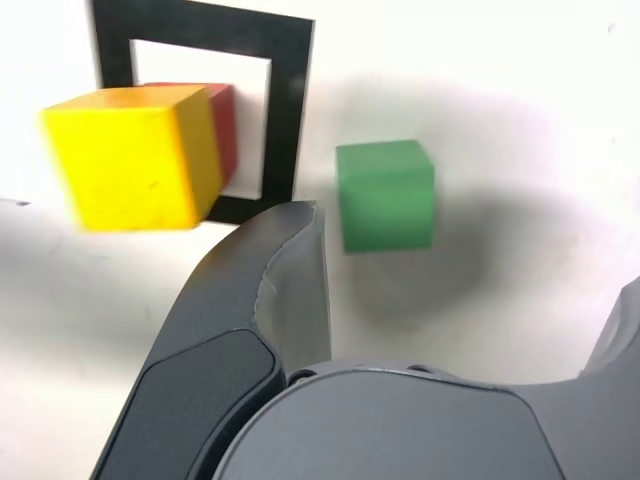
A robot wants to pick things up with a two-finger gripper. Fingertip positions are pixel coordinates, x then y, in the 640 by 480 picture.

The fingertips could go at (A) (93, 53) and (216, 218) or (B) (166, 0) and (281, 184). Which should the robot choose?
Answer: A

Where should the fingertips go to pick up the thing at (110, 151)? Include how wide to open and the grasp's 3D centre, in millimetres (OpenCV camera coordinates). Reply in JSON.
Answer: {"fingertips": [[57, 75], [242, 212]], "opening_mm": 79, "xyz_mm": [-60, -34, 145]}

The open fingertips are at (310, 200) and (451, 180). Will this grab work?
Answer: Yes

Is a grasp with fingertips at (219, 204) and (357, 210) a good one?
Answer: No

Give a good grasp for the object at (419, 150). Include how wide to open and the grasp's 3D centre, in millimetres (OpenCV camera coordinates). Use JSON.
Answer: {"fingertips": [[316, 189], [442, 182]], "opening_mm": 62, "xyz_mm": [30, -27, 192]}

